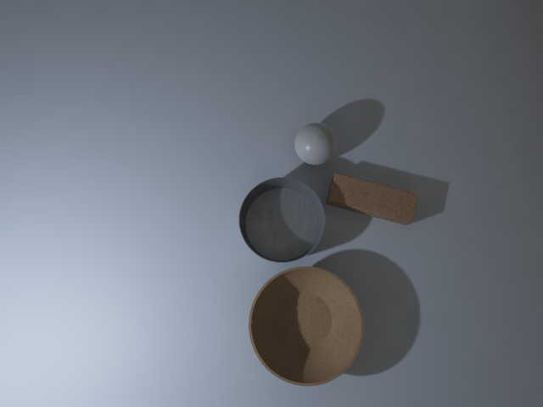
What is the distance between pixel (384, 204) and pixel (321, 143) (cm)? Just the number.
14
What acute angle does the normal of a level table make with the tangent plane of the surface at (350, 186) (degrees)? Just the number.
90
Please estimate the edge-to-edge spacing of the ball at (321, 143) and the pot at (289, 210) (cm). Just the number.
4
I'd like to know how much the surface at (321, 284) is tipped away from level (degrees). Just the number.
52
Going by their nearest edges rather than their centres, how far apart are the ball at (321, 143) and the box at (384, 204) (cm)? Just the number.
2
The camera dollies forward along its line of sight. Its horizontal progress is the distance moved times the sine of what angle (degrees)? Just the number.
11
